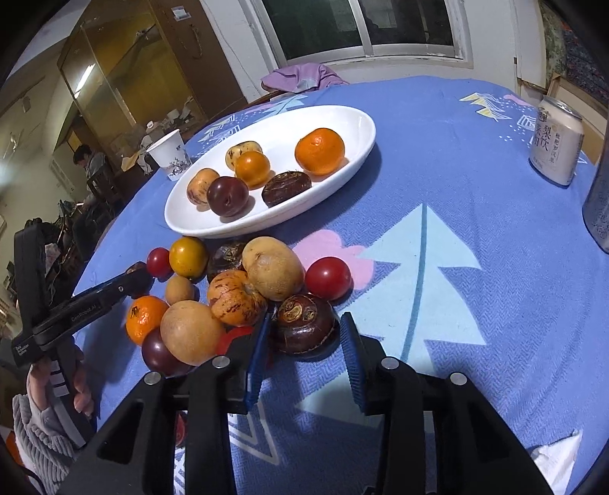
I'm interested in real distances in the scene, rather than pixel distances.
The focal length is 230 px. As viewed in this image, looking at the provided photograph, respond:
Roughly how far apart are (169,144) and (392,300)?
416 millimetres

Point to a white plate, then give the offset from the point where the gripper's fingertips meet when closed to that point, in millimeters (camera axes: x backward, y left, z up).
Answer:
[343, 114], offset (-123, -46, 219)

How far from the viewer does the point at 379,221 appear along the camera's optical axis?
6.82 inches

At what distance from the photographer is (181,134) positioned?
3.285 ft

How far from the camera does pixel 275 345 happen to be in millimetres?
123

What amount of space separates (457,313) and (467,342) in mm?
19

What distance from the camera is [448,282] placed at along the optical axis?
12.8cm

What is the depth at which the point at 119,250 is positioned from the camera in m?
0.292

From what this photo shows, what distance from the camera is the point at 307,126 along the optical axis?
0.294 metres

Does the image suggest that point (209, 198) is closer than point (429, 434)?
No

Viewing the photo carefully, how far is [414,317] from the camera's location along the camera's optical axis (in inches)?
4.85

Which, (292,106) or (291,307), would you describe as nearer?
(291,307)

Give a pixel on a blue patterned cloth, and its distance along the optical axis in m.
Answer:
(476, 305), 0.113 m

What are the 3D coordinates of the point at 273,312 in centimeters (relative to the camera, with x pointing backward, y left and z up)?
(-14.3, 2.0, -3.3)

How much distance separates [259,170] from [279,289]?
5.78 inches

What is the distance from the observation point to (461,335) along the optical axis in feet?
0.349

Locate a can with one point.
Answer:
(558, 143)

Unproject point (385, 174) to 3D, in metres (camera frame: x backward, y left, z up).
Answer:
(-0.206, -0.076, 0.082)

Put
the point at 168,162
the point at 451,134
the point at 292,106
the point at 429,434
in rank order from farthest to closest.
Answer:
the point at 292,106 → the point at 168,162 → the point at 451,134 → the point at 429,434

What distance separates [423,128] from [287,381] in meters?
0.317
